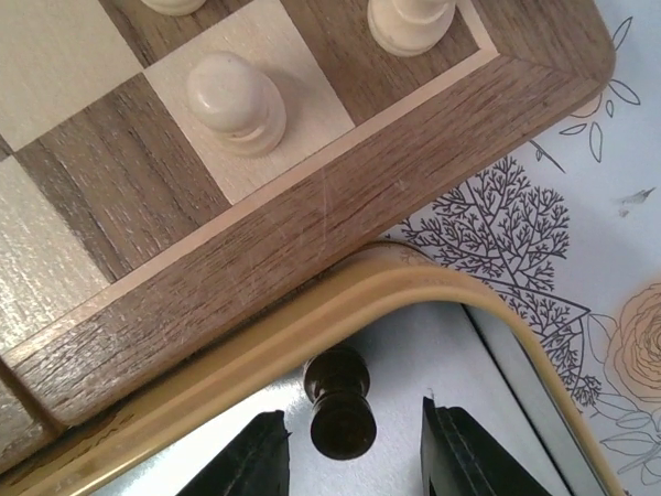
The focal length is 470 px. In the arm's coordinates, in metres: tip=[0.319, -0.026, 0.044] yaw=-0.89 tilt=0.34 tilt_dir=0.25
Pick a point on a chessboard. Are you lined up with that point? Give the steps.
Chessboard: pixel (98, 239)
Where the gripper would land: (365, 436)
Gap right in the picture ≈ -0.052 m
Gap up in the picture ≈ 0.041 m
Picture right, in the arm's axes = (cos(yaw), sin(yaw)) = (cos(-0.89), sin(-0.89)) = (0.629, -0.777)
Picture up, in the arm's axes = (-sin(yaw), cos(yaw)) = (0.777, 0.629)
Move = gap right × picture right + gap up × picture up = -0.052 × (0.629, -0.777) + 0.041 × (0.777, 0.629) = (-0.001, 0.066) m
Goal = tip + move = (0.319, -0.026) + (-0.001, 0.066) = (0.318, 0.040) m
Length of the move = √((-0.001)² + 0.066²) = 0.066 m
Lined up (within 0.02 m)? 0.066 ≥ 0.02, so no
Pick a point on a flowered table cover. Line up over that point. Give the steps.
Flowered table cover: pixel (637, 226)
Where the gripper would land: (365, 436)
Gap right in the picture ≈ 0.082 m
Gap up in the picture ≈ 0.039 m
Picture right, in the arm's axes = (cos(yaw), sin(yaw)) = (cos(-0.89), sin(-0.89)) = (0.629, -0.777)
Picture up, in the arm's axes = (-sin(yaw), cos(yaw)) = (0.777, 0.629)
Move = gap right × picture right + gap up × picture up = 0.082 × (0.629, -0.777) + 0.039 × (0.777, 0.629) = (0.082, -0.039) m
Goal = tip + move = (0.319, -0.026) + (0.082, -0.039) = (0.401, -0.065) m
Length of the move = √(0.082² + (-0.039)²) = 0.091 m
Lined up before moving (within 0.02 m)? 0.091 ≥ 0.02, so no
